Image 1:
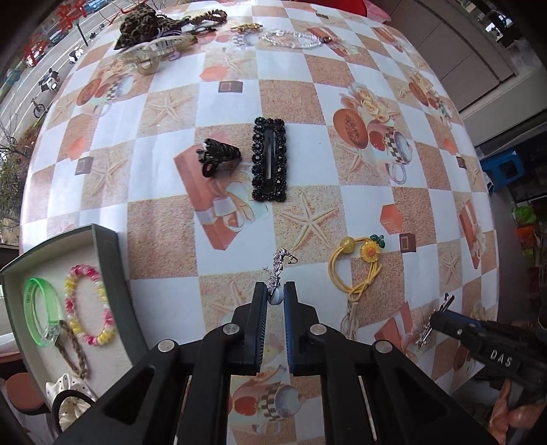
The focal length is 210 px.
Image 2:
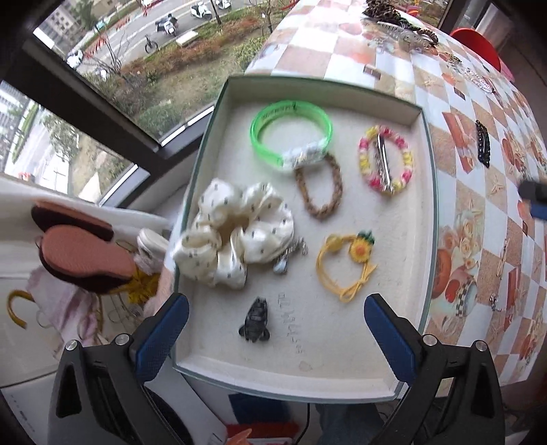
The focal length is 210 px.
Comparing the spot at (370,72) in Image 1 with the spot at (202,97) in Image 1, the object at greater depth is the spot at (370,72) in Image 1.
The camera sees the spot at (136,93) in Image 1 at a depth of 16 centimetres.
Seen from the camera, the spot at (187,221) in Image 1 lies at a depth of 16 centimetres.
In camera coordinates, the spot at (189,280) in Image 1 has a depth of 15 centimetres.
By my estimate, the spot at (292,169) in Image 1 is 18 centimetres from the camera.
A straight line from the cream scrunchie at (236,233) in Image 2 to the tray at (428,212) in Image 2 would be 17 centimetres long.
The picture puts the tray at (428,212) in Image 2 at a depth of 16 centimetres.
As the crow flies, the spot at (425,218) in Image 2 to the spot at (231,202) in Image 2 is 17 centimetres.
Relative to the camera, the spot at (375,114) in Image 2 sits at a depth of 19 centimetres.
